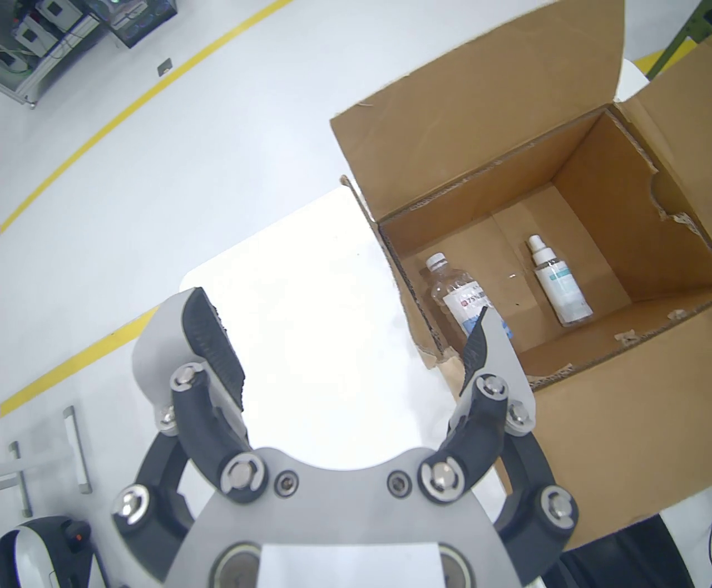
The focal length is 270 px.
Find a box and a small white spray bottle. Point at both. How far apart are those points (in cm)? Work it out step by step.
Box: pixel (505, 140), depth ≈ 27.7 cm
Small white spray bottle: pixel (562, 290), depth ≈ 36.2 cm
Gap in the image plane ≈ 20.9 cm
Depth gap = 36.2 - 27.7 = 8.5 cm
Distance = √(gap in the image plane² + depth gap²) = √(20.9² + 8.5²) = 22.6 cm
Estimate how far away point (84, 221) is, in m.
1.596
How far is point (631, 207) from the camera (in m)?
0.299
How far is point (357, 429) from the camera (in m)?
0.445
